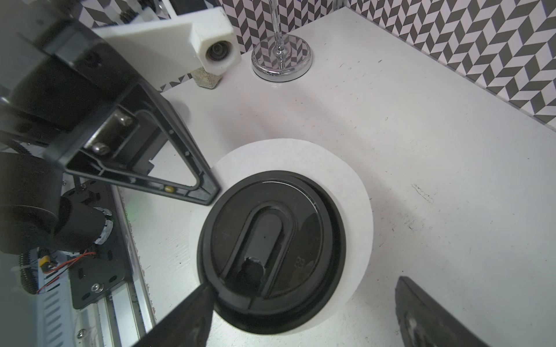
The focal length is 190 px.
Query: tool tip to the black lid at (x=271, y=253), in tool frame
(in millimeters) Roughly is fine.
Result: 11 mm left / 3 mm up / 20 mm forward
